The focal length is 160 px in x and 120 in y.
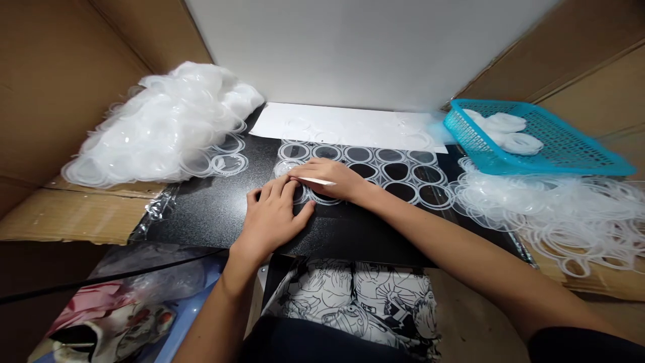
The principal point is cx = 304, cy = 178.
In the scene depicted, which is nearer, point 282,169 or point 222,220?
point 222,220

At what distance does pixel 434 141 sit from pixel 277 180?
0.402 metres

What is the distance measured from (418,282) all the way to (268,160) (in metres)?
0.430

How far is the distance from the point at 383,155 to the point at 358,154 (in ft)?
0.190

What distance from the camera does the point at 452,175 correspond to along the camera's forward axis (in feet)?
1.215

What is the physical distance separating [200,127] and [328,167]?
259 mm

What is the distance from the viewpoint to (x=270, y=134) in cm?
38.4

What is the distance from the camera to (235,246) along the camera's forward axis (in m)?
0.211

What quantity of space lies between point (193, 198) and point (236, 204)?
8.2cm

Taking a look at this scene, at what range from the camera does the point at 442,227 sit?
0.213 meters

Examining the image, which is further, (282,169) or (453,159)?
(453,159)

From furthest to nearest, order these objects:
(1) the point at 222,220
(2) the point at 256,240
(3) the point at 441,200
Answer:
(3) the point at 441,200, (1) the point at 222,220, (2) the point at 256,240

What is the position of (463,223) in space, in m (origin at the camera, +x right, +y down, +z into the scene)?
(0.289, 0.109, 0.285)

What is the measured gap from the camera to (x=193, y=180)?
0.310 meters

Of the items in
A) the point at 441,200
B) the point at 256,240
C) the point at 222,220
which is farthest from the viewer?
the point at 441,200

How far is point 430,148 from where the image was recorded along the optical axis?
0.372 metres

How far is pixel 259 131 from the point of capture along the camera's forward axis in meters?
0.386

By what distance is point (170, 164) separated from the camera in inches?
10.00

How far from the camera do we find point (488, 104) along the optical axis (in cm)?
39.1

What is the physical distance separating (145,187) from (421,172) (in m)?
0.551

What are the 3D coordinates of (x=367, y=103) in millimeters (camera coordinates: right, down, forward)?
(178, -273, 434)

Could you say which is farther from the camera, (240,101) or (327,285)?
(240,101)

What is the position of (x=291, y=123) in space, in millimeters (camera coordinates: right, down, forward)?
(-31, -193, 414)
